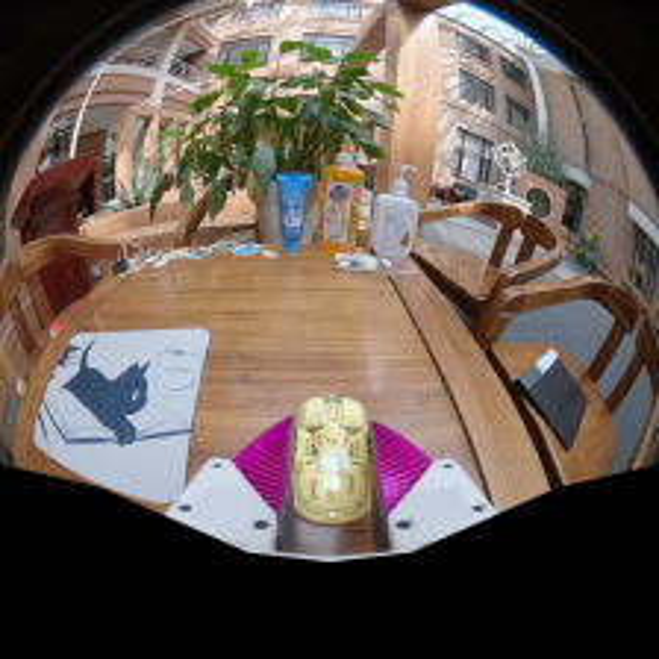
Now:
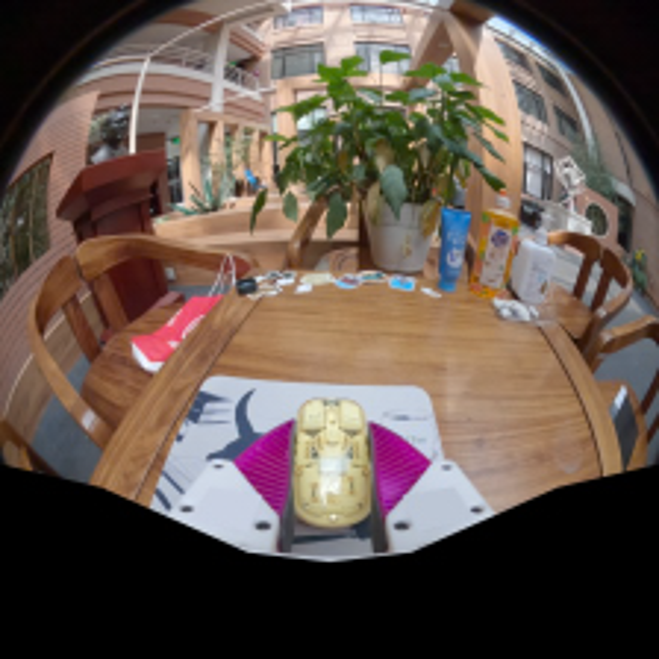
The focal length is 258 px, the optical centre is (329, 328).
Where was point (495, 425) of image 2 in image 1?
[273, 364]
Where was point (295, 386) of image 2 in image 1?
[119, 335]
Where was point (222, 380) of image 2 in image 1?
[81, 337]
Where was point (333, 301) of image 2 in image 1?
[177, 270]
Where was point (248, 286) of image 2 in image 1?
[121, 267]
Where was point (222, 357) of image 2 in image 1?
[86, 325]
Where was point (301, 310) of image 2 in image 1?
[149, 280]
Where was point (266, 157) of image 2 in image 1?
hidden
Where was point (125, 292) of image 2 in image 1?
[56, 292]
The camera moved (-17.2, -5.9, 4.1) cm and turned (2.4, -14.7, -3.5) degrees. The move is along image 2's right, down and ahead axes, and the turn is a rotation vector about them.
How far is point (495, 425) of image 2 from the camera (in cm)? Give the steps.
Match in image 1: (273, 364)
Lens distortion: too large to triangulate
Depth: about 22.0 cm
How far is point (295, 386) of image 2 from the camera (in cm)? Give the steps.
Match in image 1: (119, 335)
Lens distortion: too large to triangulate
Depth: about 28.2 cm
